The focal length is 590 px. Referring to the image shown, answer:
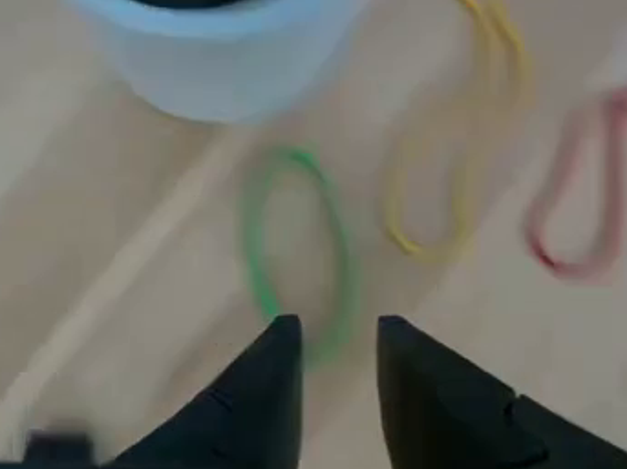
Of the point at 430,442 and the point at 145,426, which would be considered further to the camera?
the point at 145,426

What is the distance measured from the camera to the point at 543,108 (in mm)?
223

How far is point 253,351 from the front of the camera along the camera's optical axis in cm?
8.7

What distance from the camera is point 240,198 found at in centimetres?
21.2

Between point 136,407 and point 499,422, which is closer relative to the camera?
point 499,422

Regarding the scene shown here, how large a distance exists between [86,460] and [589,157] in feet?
0.67

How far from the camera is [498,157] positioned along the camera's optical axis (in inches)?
8.65

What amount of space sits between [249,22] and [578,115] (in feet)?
0.45

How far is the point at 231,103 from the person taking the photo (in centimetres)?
19.6

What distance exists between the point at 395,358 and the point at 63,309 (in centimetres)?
15.1

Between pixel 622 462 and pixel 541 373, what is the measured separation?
16.1cm

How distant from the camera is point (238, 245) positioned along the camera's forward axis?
21.0cm

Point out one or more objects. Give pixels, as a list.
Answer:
- green rubber band (297, 249)
- yellow band (461, 125)

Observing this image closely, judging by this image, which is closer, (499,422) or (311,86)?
(499,422)

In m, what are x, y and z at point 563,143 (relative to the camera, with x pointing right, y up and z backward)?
(0.090, 0.033, -0.222)

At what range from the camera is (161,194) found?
210mm

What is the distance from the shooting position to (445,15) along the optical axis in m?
0.23

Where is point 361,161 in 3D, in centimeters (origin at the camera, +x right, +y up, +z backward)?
(1.7, 2.6, -21.6)
